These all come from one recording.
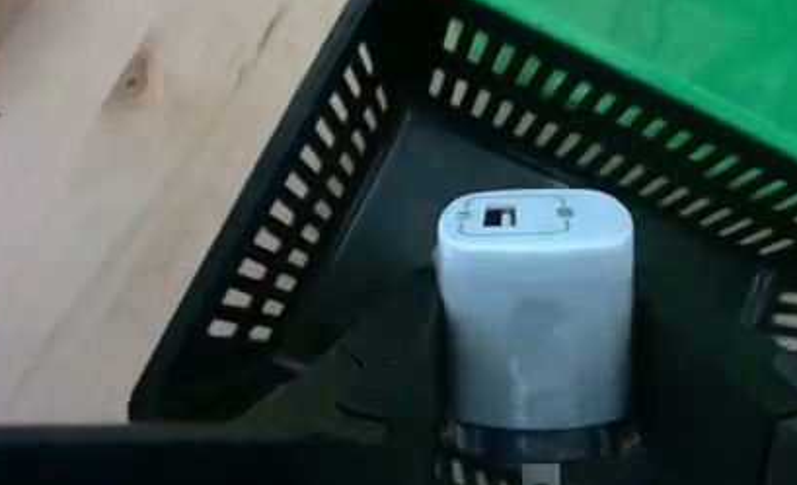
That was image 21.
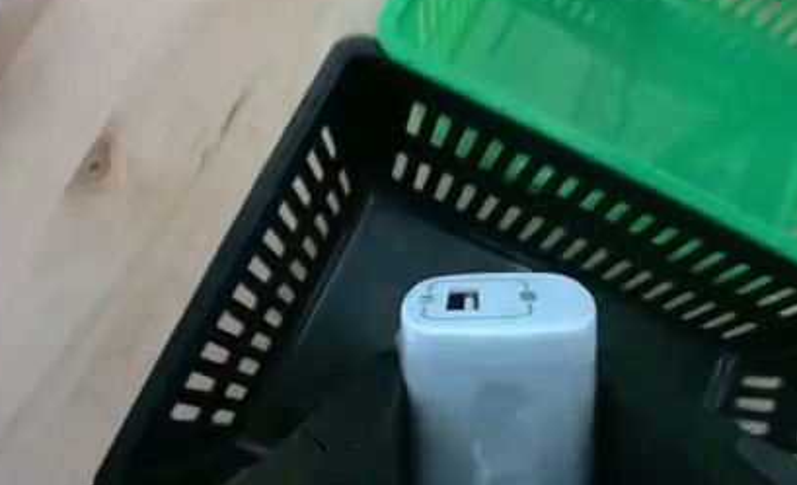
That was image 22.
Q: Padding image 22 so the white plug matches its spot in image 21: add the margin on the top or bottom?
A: bottom
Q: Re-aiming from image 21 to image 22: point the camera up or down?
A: up
